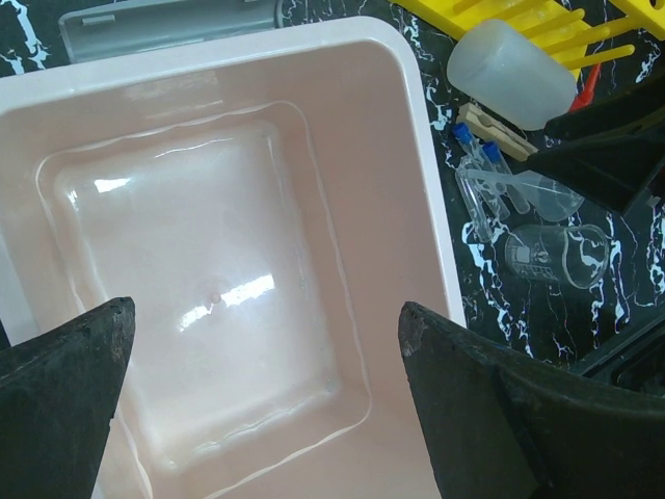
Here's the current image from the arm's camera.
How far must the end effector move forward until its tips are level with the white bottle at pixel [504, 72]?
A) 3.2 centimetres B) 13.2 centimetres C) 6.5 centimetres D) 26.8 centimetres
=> D
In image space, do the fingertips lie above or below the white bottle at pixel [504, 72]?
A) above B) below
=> B
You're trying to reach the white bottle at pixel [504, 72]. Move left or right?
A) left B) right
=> B
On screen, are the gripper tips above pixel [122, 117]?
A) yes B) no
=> B
